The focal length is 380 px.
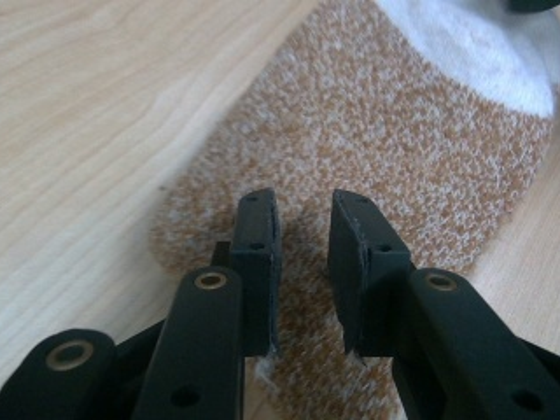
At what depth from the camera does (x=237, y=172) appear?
156 millimetres

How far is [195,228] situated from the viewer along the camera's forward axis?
0.489 feet

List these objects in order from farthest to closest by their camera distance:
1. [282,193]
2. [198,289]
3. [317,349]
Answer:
[282,193] → [317,349] → [198,289]

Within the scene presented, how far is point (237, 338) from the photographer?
0.06 m

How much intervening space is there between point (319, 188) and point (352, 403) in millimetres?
83

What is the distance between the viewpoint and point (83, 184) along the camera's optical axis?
15.8 cm

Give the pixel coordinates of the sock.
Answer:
[490, 53]

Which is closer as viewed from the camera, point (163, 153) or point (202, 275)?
point (202, 275)

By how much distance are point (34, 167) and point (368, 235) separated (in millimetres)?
146

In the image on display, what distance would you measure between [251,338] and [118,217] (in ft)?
0.33

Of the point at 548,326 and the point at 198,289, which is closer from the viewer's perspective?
the point at 198,289

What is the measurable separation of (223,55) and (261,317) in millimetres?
160

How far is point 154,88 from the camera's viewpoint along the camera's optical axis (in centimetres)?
18.4

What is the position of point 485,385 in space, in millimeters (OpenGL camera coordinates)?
(27, -23, -50)

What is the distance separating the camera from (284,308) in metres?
0.13

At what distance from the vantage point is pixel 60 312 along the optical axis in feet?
0.45

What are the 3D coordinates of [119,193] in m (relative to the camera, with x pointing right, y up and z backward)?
(-0.068, 0.007, -0.160)

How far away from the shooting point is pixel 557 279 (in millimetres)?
180
